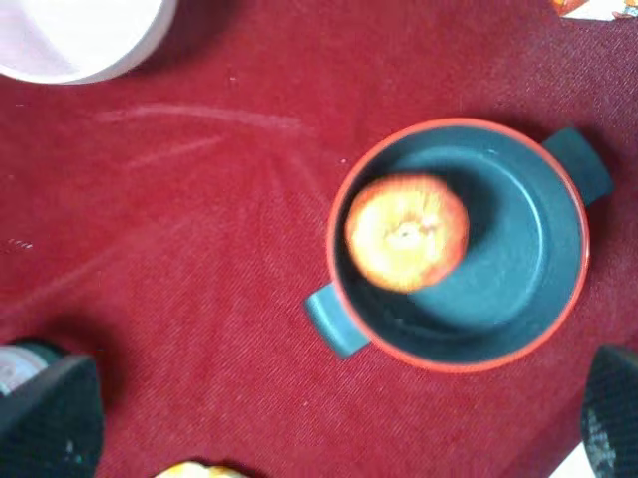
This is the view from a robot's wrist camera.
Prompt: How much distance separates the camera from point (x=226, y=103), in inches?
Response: Depth: 16.6 inches.

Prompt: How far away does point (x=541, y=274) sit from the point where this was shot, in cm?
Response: 40.0 centimeters or so.

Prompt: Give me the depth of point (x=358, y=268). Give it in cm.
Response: I'd say 37.6 centimeters.

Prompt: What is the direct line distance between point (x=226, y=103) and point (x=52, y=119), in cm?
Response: It comes to 12.9 centimeters.

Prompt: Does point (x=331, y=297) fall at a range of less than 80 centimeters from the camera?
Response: yep

